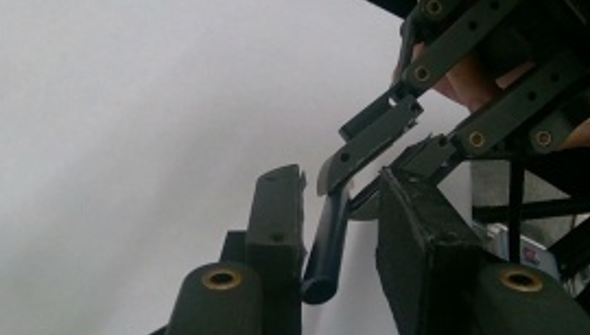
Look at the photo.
Operator: Is it the case that pixel (405,29) lies farther from the camera than pixel (46,20)? Write 1 for yes and 0 for no.
Robot: 0
Operator: What's farther from the viewpoint: pixel (468,274) or pixel (477,7)?
Robot: Pixel (477,7).
Operator: What is the Euclidean distance between pixel (468,274) and pixel (405,29) (centimetres)?
Robot: 11.0 centimeters.
Operator: Tell me the distance from the viewpoint to pixel (191,55). Report lengths in centimetres.
Robot: 33.1 centimeters.
Operator: Let me know the depth of pixel (553,119). Report lengths in centimetres.
Robot: 15.2 centimeters.
Operator: In the actual world, pixel (191,55) is how far from pixel (553,119) (centimetres)?
Robot: 24.4 centimeters.
